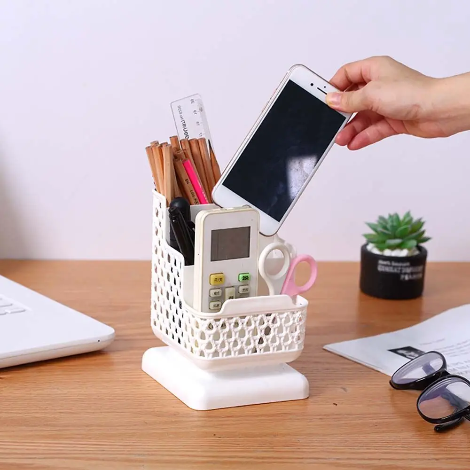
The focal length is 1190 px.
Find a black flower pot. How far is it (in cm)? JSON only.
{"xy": [392, 274], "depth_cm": 126.7}
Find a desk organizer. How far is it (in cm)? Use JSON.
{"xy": [221, 337], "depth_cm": 95.3}
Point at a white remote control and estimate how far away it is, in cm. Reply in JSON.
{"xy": [225, 256], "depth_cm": 94.7}
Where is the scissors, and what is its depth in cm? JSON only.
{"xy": [285, 271], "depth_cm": 97.7}
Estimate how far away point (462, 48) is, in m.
1.383
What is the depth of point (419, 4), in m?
1.369
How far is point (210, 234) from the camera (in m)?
0.935
